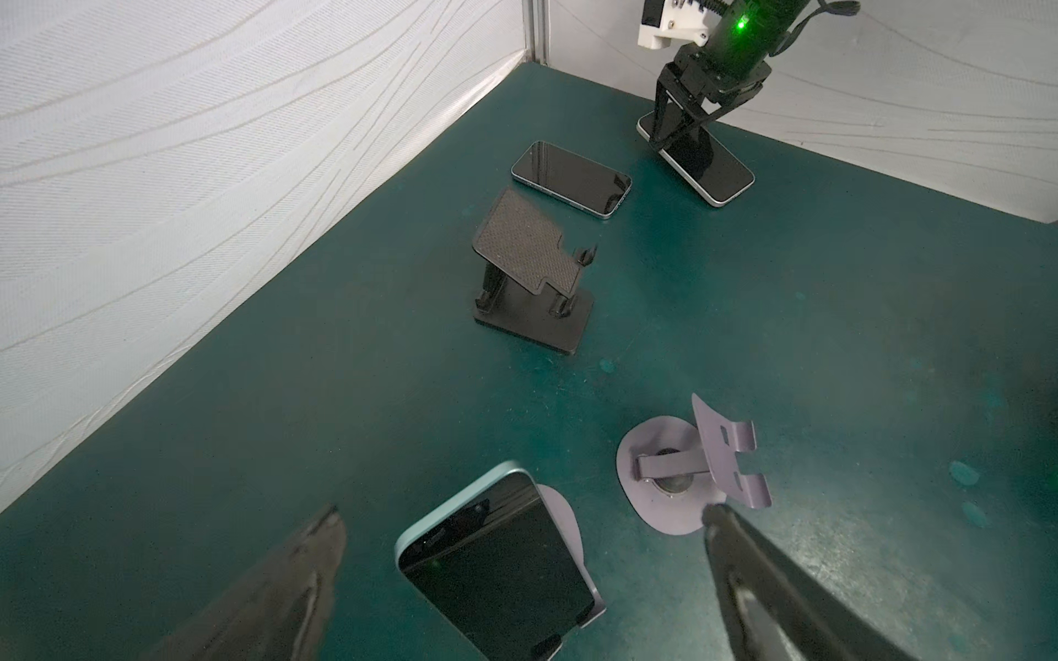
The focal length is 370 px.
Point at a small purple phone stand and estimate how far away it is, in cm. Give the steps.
Pixel: (678, 462)
Endpoints: (622, 487), (755, 441)
Size in pixels = √((755 − 622)² + (487 − 441)²) = 141 px
True size ≈ 10.5 cm
Distance = focal length × true size / size in pixels = 370 × 10.5 / 141 = 27.6 cm
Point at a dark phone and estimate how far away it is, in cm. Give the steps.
Pixel: (549, 168)
Endpoints: (520, 157), (622, 199)
Size in pixels = √((622 − 520)² + (199 − 157)²) = 110 px
True size ≈ 14.7 cm
Distance = focal length × true size / size in pixels = 370 × 14.7 / 110 = 49.4 cm
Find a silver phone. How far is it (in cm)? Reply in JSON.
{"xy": [482, 554], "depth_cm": 18.4}
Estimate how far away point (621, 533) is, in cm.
29.1
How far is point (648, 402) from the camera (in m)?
0.34
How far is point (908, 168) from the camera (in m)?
0.47
